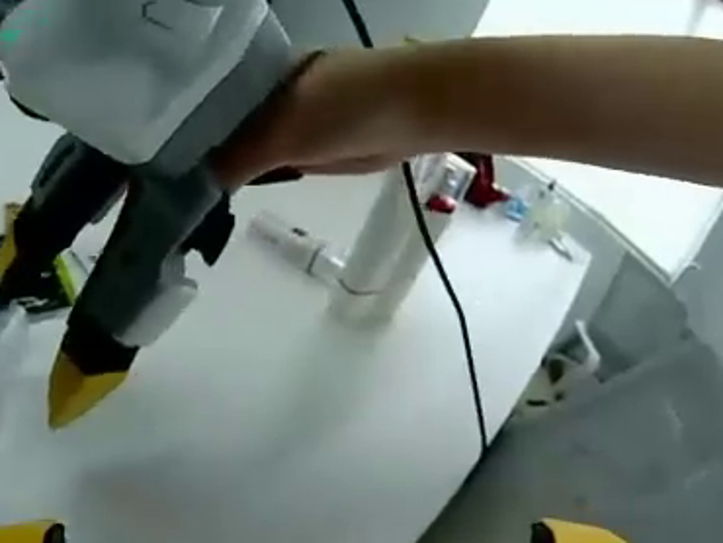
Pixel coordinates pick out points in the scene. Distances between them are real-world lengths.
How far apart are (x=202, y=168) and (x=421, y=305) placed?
0.372 m

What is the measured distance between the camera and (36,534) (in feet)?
0.212

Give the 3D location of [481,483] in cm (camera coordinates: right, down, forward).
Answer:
(9.9, 15.8, 28.1)

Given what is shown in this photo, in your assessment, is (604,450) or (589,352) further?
(589,352)

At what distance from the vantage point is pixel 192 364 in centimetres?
25.5

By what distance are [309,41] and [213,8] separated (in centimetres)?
326.8

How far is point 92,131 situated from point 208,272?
0.894ft

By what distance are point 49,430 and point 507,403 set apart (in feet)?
1.283

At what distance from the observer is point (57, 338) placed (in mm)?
216

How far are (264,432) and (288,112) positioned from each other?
189 millimetres

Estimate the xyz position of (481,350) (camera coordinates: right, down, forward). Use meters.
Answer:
(0.138, 0.085, 0.450)

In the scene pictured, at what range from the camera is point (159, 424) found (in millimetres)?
206

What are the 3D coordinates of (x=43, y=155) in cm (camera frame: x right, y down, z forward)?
(-40.2, -17.5, 41.2)

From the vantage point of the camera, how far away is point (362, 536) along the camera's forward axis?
0.668 feet

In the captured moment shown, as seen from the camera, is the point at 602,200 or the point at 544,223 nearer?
the point at 544,223

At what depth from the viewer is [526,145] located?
14.8 cm

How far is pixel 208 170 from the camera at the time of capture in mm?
127

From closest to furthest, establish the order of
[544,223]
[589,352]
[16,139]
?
[16,139]
[589,352]
[544,223]

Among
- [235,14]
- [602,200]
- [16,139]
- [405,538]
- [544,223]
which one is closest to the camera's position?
[235,14]

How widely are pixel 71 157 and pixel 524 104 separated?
184 millimetres

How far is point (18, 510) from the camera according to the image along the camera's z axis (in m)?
0.121

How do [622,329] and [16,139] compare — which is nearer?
[16,139]

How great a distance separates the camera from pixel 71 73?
7.2 cm
